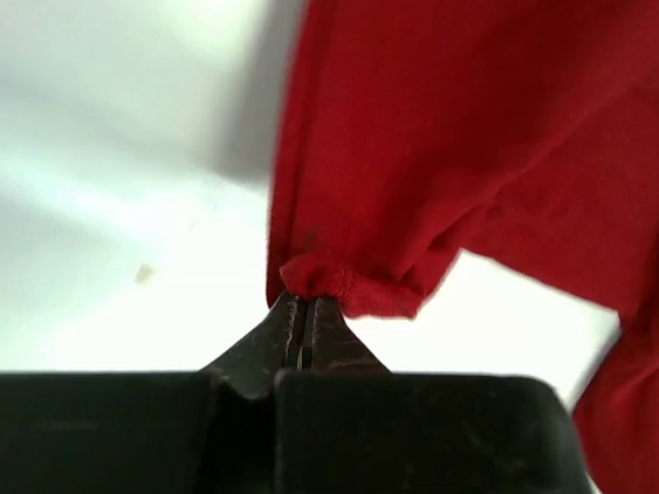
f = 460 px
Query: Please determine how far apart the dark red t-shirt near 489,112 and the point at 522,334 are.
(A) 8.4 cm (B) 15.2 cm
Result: (B) 15.2 cm
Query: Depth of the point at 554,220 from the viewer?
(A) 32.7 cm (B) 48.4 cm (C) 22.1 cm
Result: (C) 22.1 cm
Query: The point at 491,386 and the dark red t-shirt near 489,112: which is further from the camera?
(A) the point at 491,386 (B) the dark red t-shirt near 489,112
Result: (B) the dark red t-shirt near 489,112
